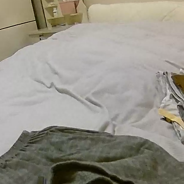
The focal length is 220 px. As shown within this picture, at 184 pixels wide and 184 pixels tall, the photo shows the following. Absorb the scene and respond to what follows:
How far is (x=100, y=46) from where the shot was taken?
0.87 meters

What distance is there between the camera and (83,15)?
2094mm

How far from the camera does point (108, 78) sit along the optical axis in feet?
2.12

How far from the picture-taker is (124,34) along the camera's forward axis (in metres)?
1.01

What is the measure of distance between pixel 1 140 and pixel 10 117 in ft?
0.40

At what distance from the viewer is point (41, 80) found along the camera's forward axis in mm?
781

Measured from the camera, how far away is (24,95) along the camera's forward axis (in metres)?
0.70

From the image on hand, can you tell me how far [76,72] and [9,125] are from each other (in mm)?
296

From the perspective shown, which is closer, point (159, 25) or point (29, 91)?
point (29, 91)

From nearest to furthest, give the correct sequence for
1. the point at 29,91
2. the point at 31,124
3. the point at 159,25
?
1. the point at 31,124
2. the point at 29,91
3. the point at 159,25

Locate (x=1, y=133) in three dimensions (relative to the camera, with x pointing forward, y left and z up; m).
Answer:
(0.494, 0.218, -0.096)

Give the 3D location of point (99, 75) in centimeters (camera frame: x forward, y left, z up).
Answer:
(67.4, -2.2, 4.9)

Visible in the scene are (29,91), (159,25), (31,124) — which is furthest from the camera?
(159,25)

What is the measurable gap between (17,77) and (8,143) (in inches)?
18.74

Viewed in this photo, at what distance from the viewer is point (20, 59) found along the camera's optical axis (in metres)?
1.07

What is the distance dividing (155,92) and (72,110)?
0.714 feet

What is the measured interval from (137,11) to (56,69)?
2.953ft

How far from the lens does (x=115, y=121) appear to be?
19.18 inches

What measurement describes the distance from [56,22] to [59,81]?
176.4 cm

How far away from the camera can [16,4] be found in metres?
2.24

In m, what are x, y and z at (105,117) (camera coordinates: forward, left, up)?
(0.505, -0.031, -0.058)
